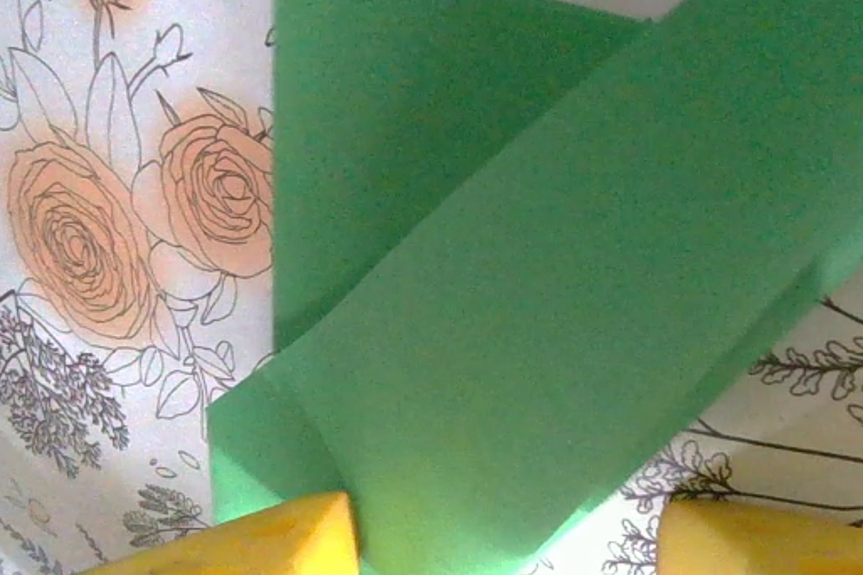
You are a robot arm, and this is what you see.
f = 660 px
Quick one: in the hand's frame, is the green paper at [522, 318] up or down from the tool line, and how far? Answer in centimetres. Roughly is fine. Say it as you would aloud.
up: three centimetres
